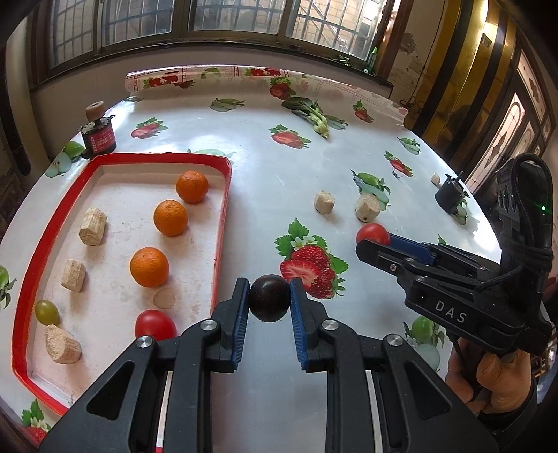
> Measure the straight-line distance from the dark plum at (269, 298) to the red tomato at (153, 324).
8.8 centimetres
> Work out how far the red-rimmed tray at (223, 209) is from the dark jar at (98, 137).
26.1 centimetres
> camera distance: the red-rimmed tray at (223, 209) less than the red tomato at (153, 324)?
no
